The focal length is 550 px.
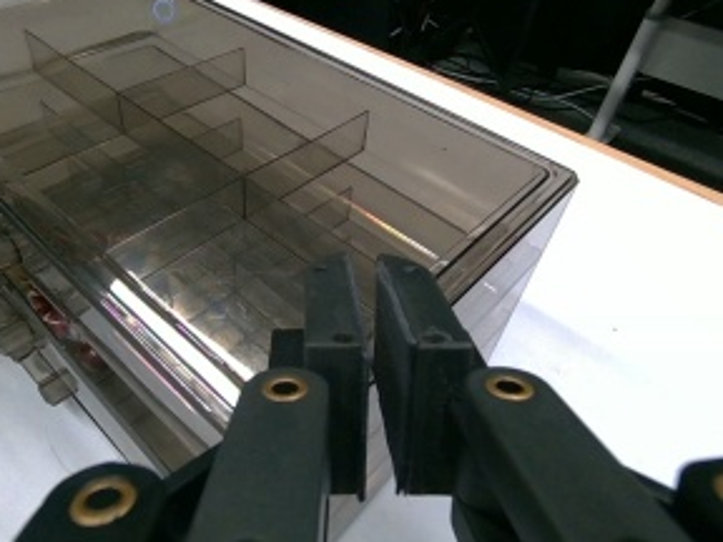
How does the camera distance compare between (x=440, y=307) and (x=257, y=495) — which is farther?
(x=440, y=307)

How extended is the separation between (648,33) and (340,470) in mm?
1696

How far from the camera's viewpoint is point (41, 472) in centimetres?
18.5

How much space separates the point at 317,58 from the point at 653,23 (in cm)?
154.9

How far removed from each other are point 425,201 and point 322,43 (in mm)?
301

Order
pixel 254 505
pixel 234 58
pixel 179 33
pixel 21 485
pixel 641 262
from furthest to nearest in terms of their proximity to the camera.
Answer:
pixel 641 262 → pixel 179 33 → pixel 234 58 → pixel 21 485 → pixel 254 505

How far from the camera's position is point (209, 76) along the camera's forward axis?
0.765ft

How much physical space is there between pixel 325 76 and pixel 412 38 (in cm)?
175.3

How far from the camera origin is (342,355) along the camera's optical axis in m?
0.075

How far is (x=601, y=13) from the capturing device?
1849 mm

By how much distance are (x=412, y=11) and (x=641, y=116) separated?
876 mm

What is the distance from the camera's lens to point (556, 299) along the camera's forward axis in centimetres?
28.1

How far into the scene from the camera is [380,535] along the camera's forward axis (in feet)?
0.621

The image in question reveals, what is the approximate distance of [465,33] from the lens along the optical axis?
1928 mm

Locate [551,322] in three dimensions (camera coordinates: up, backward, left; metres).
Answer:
(-0.024, -0.270, -0.090)

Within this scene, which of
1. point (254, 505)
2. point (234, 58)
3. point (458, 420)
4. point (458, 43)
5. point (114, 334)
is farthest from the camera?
point (458, 43)

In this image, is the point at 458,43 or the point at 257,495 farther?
the point at 458,43

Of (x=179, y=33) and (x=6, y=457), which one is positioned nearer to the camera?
(x=6, y=457)

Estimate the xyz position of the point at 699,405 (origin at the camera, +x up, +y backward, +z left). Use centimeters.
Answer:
(-5.8, -24.8, -14.4)

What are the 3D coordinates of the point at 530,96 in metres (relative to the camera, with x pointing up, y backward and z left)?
(0.593, -1.893, -0.569)

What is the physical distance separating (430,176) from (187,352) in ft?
0.459

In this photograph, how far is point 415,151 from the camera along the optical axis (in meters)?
0.207

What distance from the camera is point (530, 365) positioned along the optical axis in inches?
9.85
